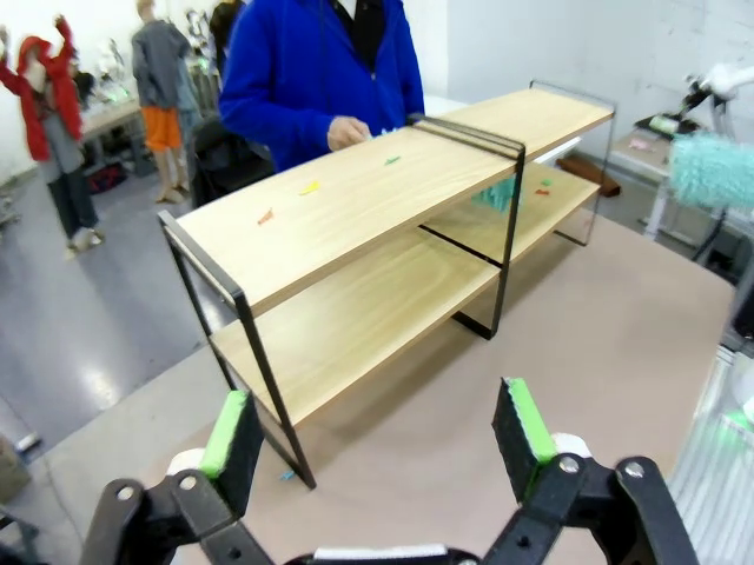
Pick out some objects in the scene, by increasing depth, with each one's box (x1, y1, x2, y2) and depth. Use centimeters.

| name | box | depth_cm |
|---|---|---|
| teal fluffy duster | [670, 133, 754, 208] | 48.2 |
| black chair | [191, 115, 275, 208] | 180.5 |
| clothed mannequin | [0, 16, 104, 252] | 184.9 |
| clothed mannequin | [132, 0, 190, 204] | 248.3 |

